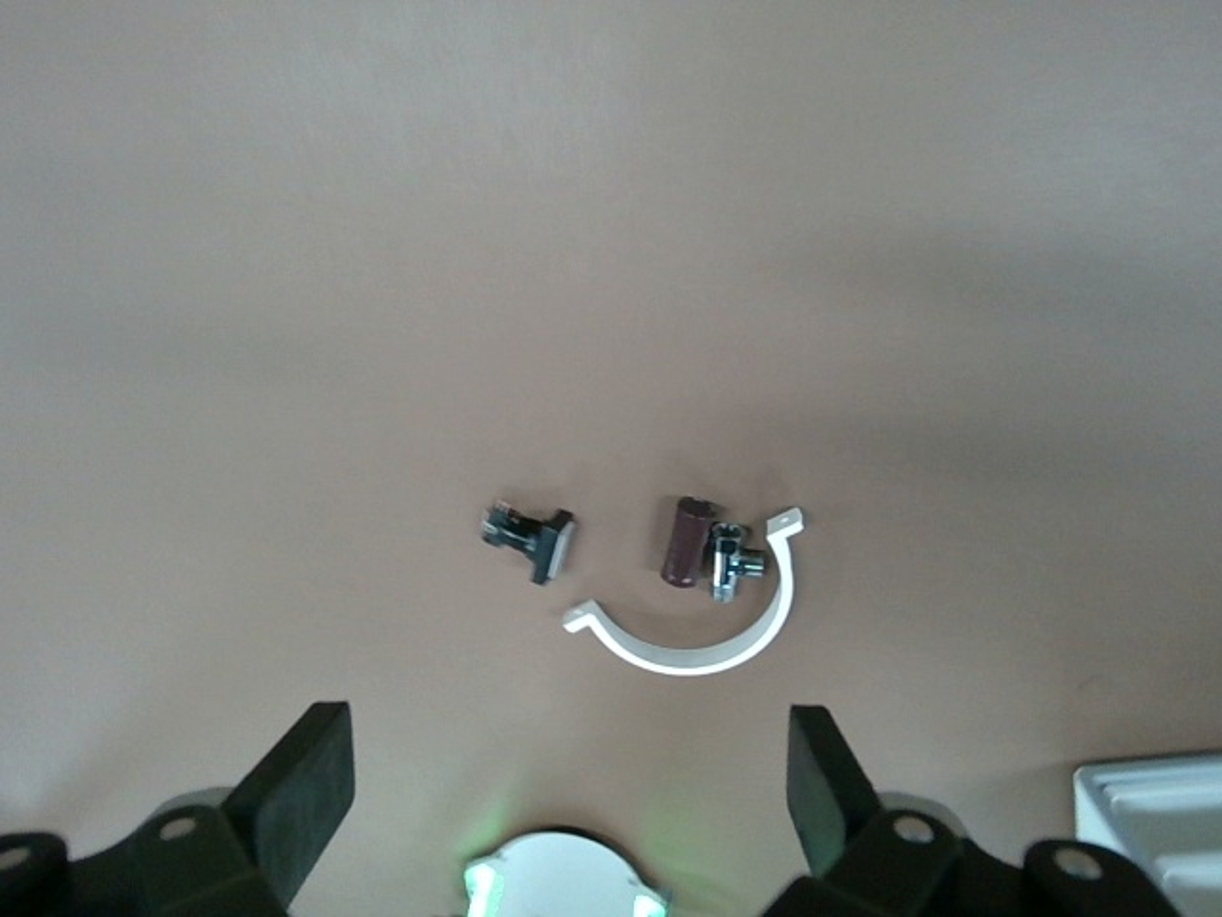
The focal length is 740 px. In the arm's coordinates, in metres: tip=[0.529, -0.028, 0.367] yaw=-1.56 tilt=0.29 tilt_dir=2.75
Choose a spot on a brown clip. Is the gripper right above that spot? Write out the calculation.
Brown clip: pixel (684, 545)
Going straight down, the gripper lands at: (661, 373)
Offset right in the image ~ 0.018 m
Offset up in the image ~ -0.122 m
Image right, in the arm's axes = (cos(yaw), sin(yaw)) = (cos(-1.56), sin(-1.56)) = (0.011, -1.000)
Image up, in the arm's axes = (-sin(yaw), cos(yaw)) = (1.000, 0.011)
Move = offset right * image right + offset up * image up = 0.018 * (0.011, -1.000) + (-0.122) * (1.000, 0.011) = (-0.122, -0.019) m
New position = tip + move = (0.529, -0.028) + (-0.122, -0.019) = (0.407, -0.047) m
Distance to move = sqrt((-0.122)**2 + (-0.019)**2) = 0.123 m
Lined up (within 0.02 m)? 0.123 >= 0.02, so no
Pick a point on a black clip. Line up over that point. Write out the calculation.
Black clip: pixel (535, 539)
Going straight down, the gripper lands at: (661, 373)
Offset right in the image ~ -0.092 m
Offset up in the image ~ -0.123 m
Image right, in the arm's axes = (cos(yaw), sin(yaw)) = (cos(-1.56), sin(-1.56)) = (0.011, -1.000)
Image up, in the arm's axes = (-sin(yaw), cos(yaw)) = (1.000, 0.011)
Move = offset right * image right + offset up * image up = -0.092 * (0.011, -1.000) + (-0.123) * (1.000, 0.011) = (-0.124, 0.091) m
New position = tip + move = (0.529, -0.028) + (-0.124, 0.091) = (0.405, 0.063) m
Distance to move = sqrt((-0.124)**2 + 0.091**2) = 0.154 m
Already lined up (within 0.02 m)? 0.154 >= 0.02, so no
